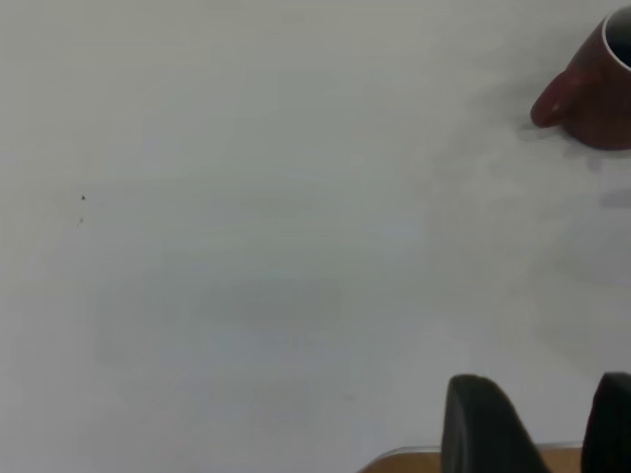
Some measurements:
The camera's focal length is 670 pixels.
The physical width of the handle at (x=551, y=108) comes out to 2.5 cm.
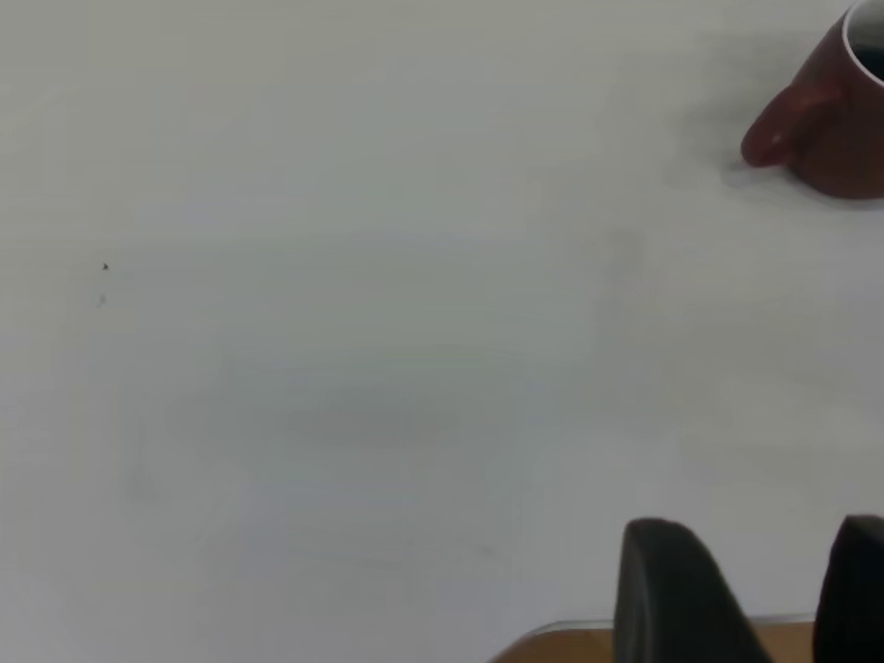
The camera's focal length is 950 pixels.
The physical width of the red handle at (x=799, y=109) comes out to 3.0 cm.
